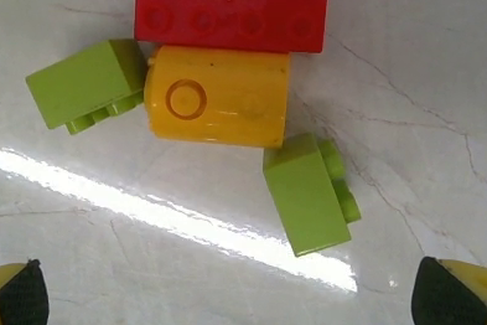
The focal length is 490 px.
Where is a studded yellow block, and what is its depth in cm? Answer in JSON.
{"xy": [206, 94], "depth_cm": 15.5}
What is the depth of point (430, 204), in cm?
18.1
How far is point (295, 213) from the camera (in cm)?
15.5
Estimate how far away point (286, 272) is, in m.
0.191
